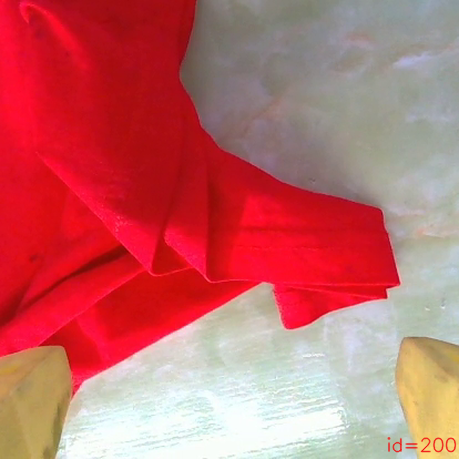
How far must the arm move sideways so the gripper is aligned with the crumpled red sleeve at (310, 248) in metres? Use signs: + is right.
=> 0.030
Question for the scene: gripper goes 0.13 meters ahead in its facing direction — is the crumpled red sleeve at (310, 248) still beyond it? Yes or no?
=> No
